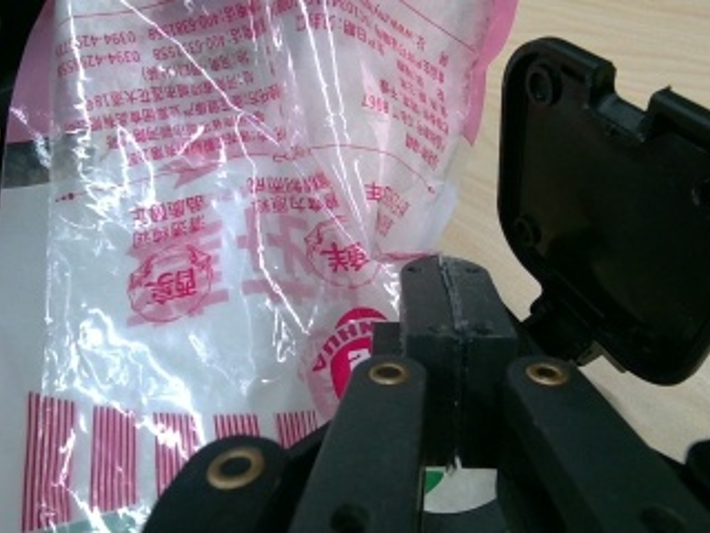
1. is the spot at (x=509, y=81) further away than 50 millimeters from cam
Yes
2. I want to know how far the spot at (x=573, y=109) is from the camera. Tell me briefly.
Approximately 104 millimeters.
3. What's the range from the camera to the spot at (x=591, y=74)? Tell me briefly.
Around 93 millimeters.
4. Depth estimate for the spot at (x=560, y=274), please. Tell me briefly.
About 140 millimeters.
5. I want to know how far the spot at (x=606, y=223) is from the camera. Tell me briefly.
110 millimeters or so.
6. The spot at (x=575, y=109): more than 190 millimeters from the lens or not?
No
